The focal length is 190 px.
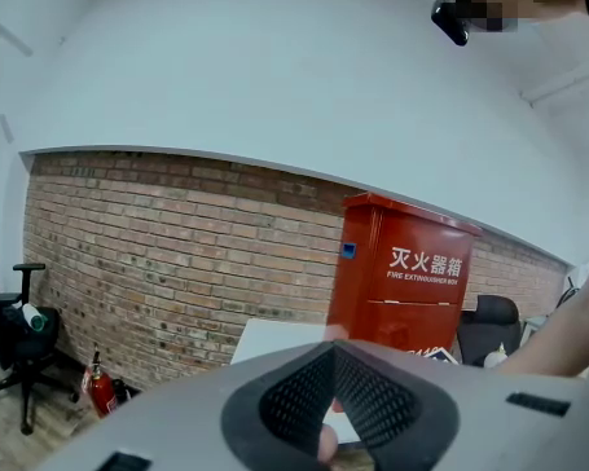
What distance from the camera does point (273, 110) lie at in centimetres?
75.5

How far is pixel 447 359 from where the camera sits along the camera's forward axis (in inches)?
11.01

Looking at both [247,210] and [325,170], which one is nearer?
[325,170]

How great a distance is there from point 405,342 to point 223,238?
79.1 cm

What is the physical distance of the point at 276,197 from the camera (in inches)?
34.47

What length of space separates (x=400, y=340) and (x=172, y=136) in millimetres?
1066

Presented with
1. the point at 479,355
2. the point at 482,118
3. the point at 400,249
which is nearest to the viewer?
the point at 400,249

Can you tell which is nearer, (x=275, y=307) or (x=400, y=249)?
(x=400, y=249)

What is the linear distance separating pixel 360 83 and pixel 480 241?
120.2 cm

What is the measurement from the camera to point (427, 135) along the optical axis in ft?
2.559

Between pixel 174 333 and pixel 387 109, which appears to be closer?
pixel 387 109

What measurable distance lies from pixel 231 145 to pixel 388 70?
0.869 meters

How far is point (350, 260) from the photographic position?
0.440 metres

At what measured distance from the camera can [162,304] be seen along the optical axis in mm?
859

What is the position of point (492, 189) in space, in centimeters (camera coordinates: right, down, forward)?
(116.4, -29.9, 79.7)

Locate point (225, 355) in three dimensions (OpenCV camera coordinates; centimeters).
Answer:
(-35.6, 57.9, 87.1)

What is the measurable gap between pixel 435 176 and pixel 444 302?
0.694 metres

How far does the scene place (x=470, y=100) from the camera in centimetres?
78.5

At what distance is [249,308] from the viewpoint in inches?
34.38

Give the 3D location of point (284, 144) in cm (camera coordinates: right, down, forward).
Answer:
(-5.0, -36.7, 76.2)

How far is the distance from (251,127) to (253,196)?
28.8 cm

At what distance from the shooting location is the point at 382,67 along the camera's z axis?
2.499ft

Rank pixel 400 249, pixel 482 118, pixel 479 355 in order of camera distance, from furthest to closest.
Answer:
1. pixel 482 118
2. pixel 479 355
3. pixel 400 249
